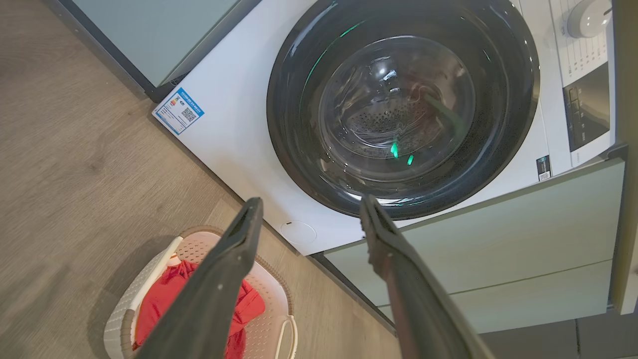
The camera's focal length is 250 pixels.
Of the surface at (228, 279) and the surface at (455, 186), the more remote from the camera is the surface at (455, 186).
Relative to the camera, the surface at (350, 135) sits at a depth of 535 mm.
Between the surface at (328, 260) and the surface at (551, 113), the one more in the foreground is the surface at (551, 113).
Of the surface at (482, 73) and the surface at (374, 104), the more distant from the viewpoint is the surface at (374, 104).
